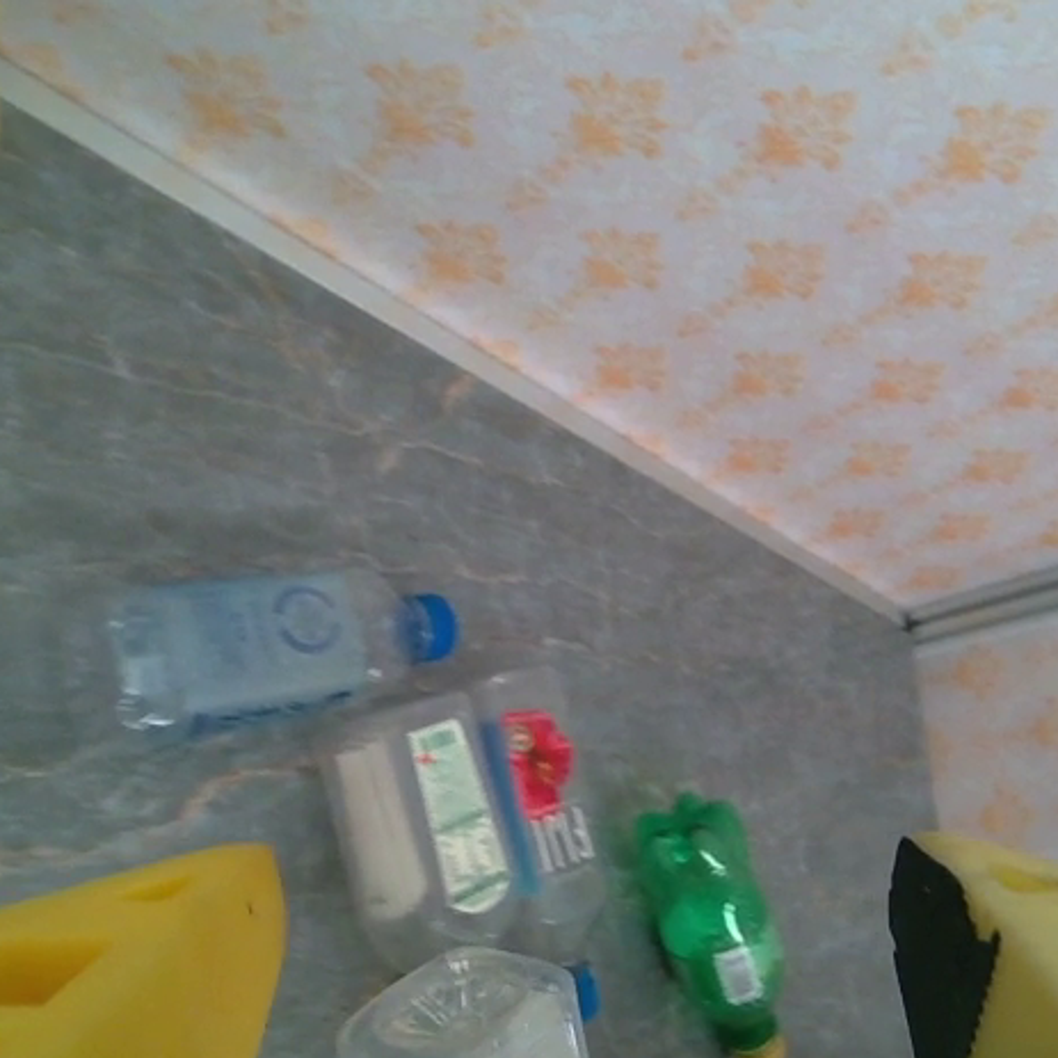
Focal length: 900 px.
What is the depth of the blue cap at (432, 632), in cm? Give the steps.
Physical span ~ 3.0 cm
Edges: (430, 594), (434, 658)
Apparent span = sqrt((434 - 430)**2 + (658 - 594)**2) = 64 px
Depth = focal length * physical span / apparent span = 900 * 3.0 / 64 = 42.2 cm
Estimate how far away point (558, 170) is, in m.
0.470
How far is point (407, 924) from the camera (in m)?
0.349
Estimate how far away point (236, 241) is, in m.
0.458
